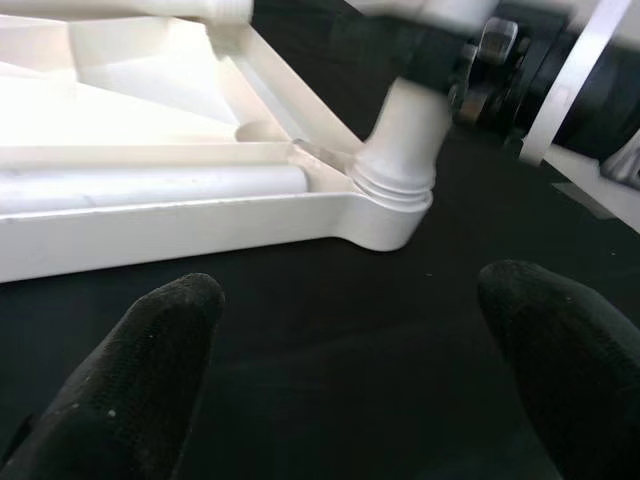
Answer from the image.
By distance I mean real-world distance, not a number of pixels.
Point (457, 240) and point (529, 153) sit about 12 centimetres from each other.
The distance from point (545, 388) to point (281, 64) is 34 centimetres.
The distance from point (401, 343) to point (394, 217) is 7 centimetres.
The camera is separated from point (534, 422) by 8 centimetres.
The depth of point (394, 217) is 23 centimetres.
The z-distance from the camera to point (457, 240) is 29 centimetres.
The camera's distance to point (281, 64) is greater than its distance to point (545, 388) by 28 centimetres.
